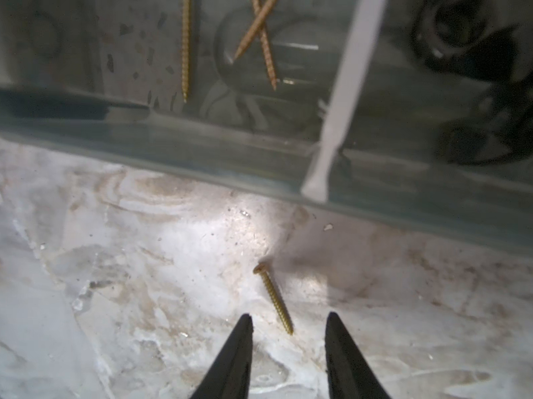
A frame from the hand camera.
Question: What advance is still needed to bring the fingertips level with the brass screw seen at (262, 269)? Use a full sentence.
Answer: In the gripper's forward direction, the gap from the tips to the brass screw seen at (262, 269) measures 18 millimetres.

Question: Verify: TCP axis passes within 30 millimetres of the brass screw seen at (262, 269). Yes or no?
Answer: Yes.

